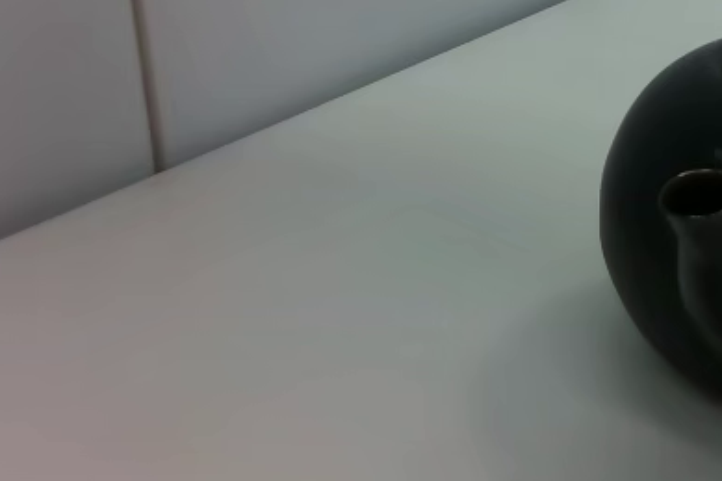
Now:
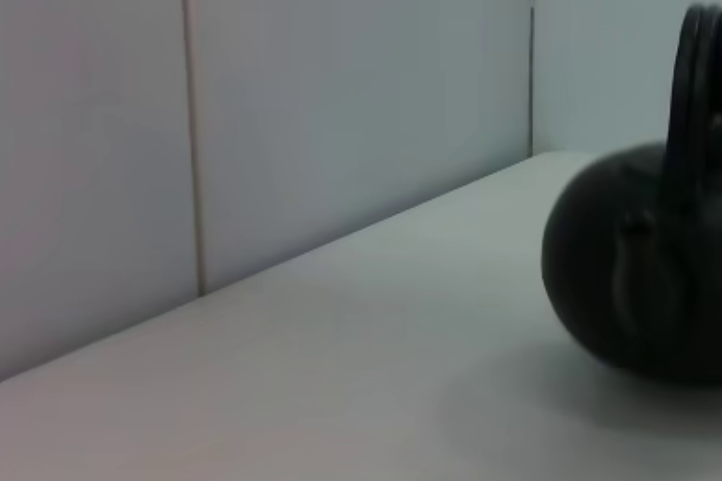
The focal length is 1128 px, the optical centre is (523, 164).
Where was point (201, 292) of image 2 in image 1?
[156, 166]
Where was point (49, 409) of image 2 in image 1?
out of view
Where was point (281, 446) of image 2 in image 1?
[215, 421]
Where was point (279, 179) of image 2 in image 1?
[262, 13]
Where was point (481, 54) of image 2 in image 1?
out of view
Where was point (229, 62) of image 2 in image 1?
out of view
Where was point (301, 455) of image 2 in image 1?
[243, 439]
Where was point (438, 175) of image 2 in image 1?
[482, 9]
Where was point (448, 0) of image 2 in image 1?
out of view
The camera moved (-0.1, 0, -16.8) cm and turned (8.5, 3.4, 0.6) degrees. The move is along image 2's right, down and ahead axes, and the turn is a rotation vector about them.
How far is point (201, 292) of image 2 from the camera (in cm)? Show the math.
Match in image 1: (156, 166)
Lens distortion: small
Without the rotation = (156, 166) rotated by (-8.5, -3.4, -0.6) degrees = (76, 341)
Shift in x = 76 − 201 = -125 px
Pixels from centre = 76 − 523 = -447 px
Depth = (focal length × move right − pixels from centre × move ahead) / shift = (1128 × (-0.1) − (-447) × (-16.8)) / (-125) = (-112.8 − 7509.6) / (-125) = -7622.4 / (-125) = 61.0 cm
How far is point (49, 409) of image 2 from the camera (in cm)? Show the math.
Match in image 1: out of view, so can't triangulate
Estimated depth ≈ 48.0 cm
